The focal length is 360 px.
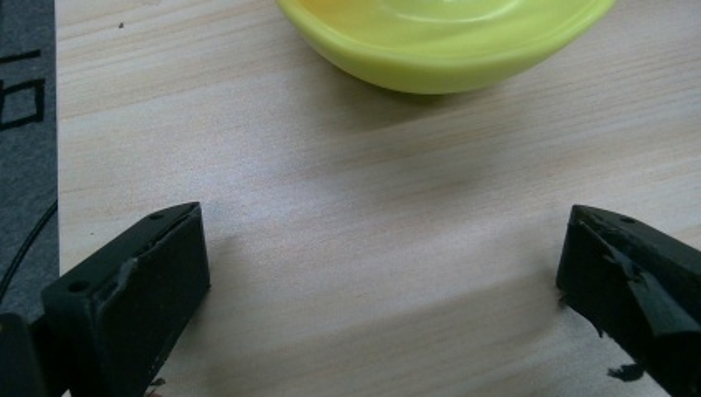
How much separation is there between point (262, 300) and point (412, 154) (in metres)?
0.061

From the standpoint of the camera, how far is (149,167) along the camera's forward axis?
0.108 metres

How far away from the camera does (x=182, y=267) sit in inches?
3.03

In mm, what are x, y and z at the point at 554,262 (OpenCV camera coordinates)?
(57, 18, 99)

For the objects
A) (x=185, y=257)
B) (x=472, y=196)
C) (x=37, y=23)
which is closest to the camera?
(x=185, y=257)

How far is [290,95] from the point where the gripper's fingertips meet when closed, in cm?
5.0

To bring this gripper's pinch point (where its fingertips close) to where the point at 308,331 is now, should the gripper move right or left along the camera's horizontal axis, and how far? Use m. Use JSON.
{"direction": "left", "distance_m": 0.021}

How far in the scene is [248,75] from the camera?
11.8cm

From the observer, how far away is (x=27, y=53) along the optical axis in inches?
34.95

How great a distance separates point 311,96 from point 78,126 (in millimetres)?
74

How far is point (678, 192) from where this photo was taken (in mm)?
105

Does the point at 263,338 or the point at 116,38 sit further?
the point at 116,38

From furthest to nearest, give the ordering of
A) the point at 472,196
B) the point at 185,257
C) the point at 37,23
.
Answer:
1. the point at 37,23
2. the point at 472,196
3. the point at 185,257

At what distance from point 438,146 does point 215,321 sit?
8.1cm

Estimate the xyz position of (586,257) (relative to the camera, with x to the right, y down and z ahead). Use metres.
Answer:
(0.051, 0.013, 0.077)

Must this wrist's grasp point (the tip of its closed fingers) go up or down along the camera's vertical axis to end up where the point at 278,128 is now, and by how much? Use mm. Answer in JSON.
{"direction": "up", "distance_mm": 30}

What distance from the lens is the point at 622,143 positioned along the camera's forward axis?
0.361ft

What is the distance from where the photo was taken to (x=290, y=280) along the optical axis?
9.9 cm

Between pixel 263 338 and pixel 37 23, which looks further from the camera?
pixel 37 23

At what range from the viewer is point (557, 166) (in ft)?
0.354

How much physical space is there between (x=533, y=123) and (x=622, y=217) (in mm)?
45

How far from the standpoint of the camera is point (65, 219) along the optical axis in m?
0.104

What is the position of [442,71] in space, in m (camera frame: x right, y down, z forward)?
(0.019, -0.026, 0.074)

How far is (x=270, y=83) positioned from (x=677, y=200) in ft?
0.421

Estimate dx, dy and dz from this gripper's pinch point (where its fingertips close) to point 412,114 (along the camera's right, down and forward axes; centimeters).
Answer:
(1.0, -3.4, 0.0)

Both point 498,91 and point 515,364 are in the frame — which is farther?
point 498,91

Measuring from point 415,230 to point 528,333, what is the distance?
0.130 feet
